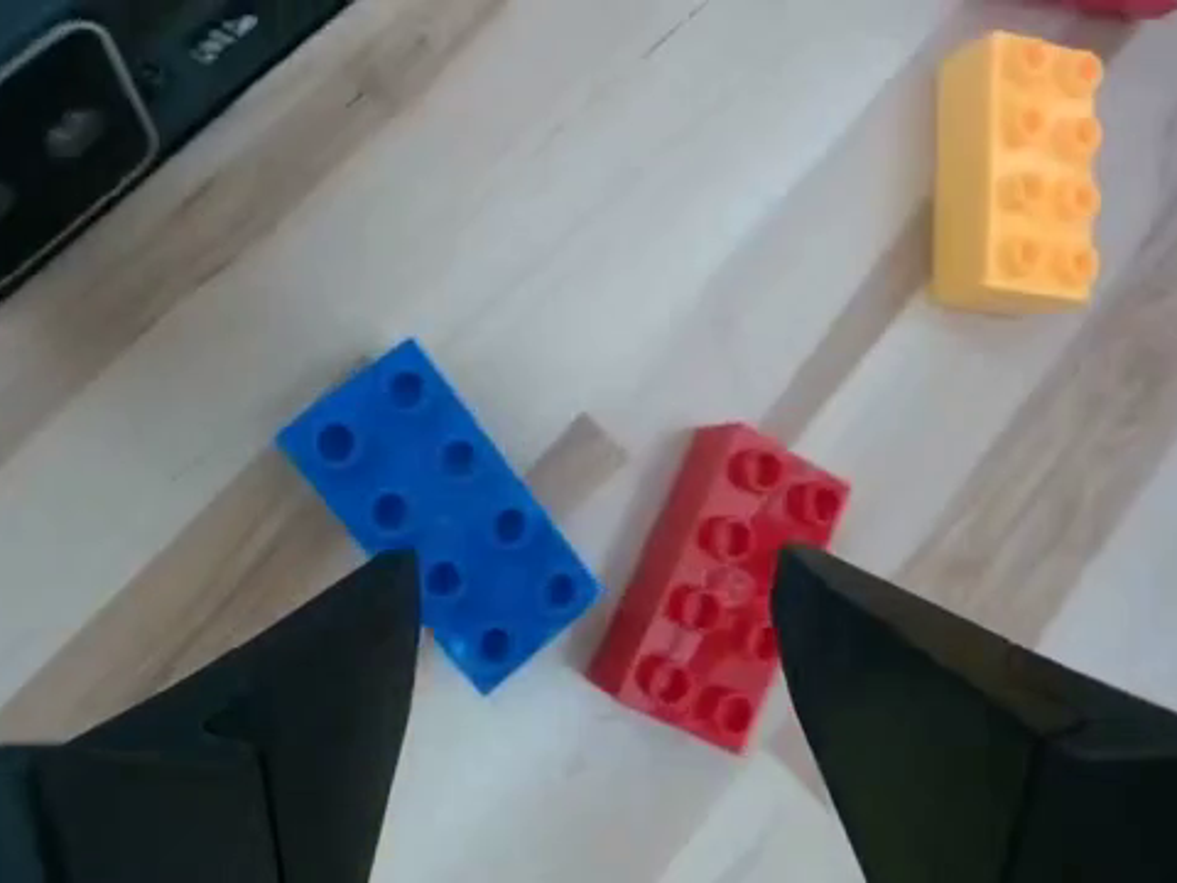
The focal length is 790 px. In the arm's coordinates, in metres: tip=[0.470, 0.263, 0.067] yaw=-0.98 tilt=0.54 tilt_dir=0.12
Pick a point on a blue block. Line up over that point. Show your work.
Blue block: pixel (437, 511)
Going straight down, the gripper lands at: (517, 570)
Offset right in the image ≈ -0.015 m
Offset up in the image ≈ 0.011 m
Image right, in the arm's axes = (cos(yaw), sin(yaw)) = (cos(-0.98), sin(-0.98)) = (0.557, -0.830)
Image up, in the arm's axes = (-sin(yaw), cos(yaw)) = (0.830, 0.557)
Move = offset right × image right + offset up × image up = -0.015 × (0.557, -0.830) + 0.011 × (0.830, 0.557) = (0.001, 0.019) m
Target = tip + move = (0.470, 0.263) + (0.001, 0.019) = (0.471, 0.282) m
Distance to move = √(0.001² + 0.019²) = 0.019 m
Lined up already (within 0.02 m)? 0.019 < 0.02, so yes
